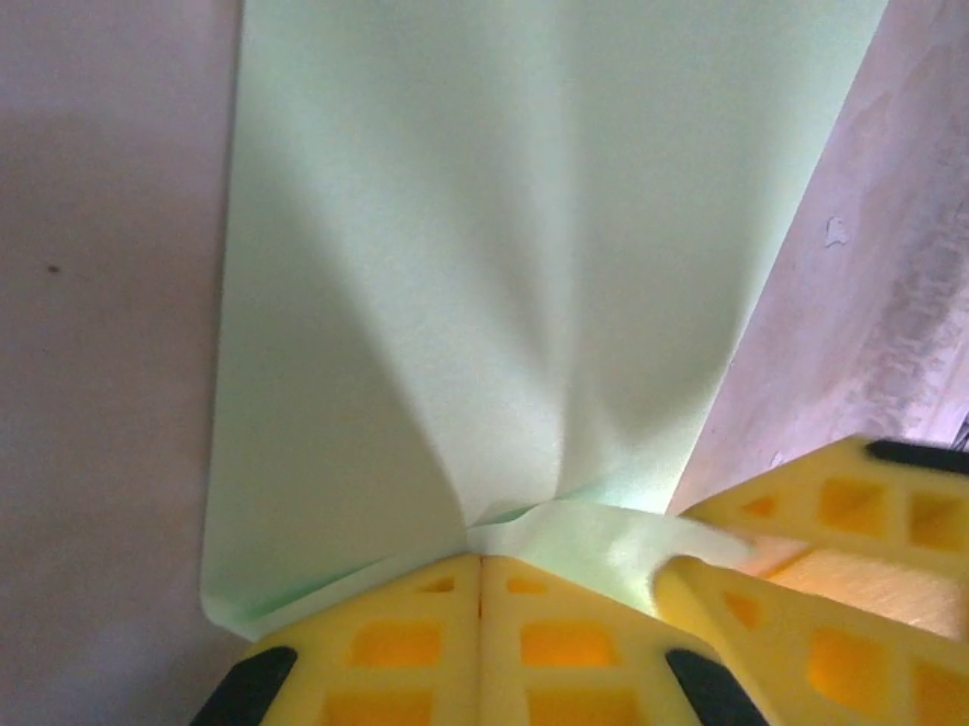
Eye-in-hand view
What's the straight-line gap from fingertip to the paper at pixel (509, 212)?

58 mm

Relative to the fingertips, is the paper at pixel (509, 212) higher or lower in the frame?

higher

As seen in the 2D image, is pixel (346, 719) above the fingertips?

no

